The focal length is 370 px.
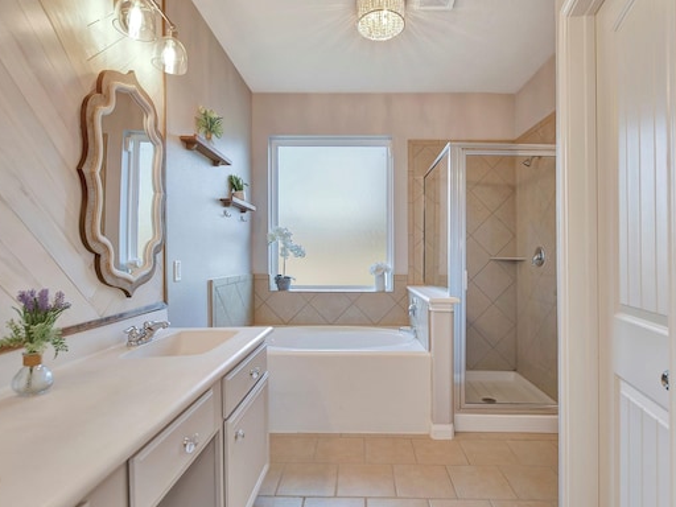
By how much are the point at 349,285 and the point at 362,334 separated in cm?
53

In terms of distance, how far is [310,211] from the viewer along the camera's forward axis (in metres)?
3.60

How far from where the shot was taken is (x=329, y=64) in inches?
115

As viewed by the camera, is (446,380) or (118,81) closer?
(118,81)

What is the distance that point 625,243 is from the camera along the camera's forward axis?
3.57 ft

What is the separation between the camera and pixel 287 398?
8.12ft

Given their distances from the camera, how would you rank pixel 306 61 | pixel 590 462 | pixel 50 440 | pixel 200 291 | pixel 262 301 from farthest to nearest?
pixel 262 301, pixel 306 61, pixel 200 291, pixel 590 462, pixel 50 440

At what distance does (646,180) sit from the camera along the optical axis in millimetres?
970

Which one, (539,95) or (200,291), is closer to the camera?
(200,291)

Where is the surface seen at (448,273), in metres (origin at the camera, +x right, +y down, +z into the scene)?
(0.81, 0.15, 2.64)

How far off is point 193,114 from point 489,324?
252 centimetres

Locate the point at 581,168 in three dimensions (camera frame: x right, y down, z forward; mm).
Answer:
(857, -298, 1248)

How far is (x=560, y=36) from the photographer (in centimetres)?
132

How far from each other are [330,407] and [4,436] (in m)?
1.92

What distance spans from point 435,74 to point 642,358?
2.70 m

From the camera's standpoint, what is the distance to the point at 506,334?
2.89 metres

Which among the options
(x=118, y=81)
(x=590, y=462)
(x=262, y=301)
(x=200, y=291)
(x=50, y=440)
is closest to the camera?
(x=50, y=440)

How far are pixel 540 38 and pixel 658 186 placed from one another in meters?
2.12

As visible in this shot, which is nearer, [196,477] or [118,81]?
[196,477]

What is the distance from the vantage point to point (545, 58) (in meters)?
2.72

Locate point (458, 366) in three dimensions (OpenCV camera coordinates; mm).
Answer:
(857, 798, 2534)

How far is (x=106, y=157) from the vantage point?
1.42 meters

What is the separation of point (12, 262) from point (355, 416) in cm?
201
